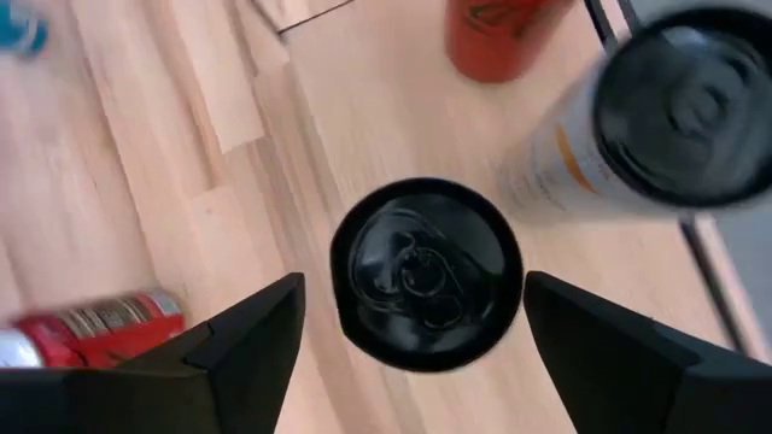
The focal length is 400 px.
### To push the black-topped can @ (426, 274) away from the white-and-orange can @ (689, 103), which side of the black-topped can @ (426, 274) does my hand go on, right or left, from the camera's view?
right

### Suppose a haze effect is added that grows stronger toward the top of the picture; which of the white-and-orange can @ (689, 103) or the black-topped can @ (426, 274) looks hazier?
the white-and-orange can

### From the camera's view, is it untrue that the white-and-orange can @ (689, 103) is not to the right of the black-topped can @ (426, 274)?
yes

